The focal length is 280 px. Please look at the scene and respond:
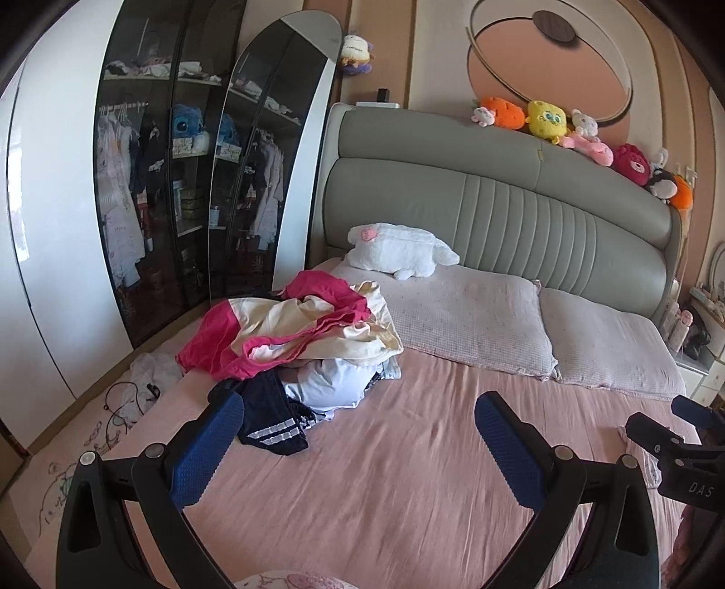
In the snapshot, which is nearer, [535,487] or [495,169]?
[535,487]

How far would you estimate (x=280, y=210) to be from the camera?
5.476 feet

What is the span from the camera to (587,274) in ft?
2.479

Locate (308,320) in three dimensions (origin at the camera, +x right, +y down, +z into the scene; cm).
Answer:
(-8.5, 2.0, 44.7)

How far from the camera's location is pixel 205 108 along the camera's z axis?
965mm

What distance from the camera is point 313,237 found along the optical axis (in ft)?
3.279

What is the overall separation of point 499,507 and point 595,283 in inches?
35.45

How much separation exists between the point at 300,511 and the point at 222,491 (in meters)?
0.109

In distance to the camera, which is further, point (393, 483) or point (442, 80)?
point (442, 80)

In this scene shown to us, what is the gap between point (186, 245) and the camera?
1.151 metres

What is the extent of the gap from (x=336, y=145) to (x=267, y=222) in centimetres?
85.7

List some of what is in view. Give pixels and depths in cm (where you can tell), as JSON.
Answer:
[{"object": "cable", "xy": [135, 389]}, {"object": "dark glass wardrobe", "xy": [172, 181]}, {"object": "pink bed", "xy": [408, 475], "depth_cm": 34.1}]

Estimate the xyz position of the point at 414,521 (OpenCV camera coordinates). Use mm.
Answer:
(69, 274, 276)

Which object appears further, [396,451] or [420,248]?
[420,248]

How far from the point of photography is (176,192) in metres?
1.004

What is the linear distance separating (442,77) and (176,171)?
123.3 cm

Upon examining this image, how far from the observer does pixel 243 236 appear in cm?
148.6

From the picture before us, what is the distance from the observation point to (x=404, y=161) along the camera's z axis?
888 millimetres
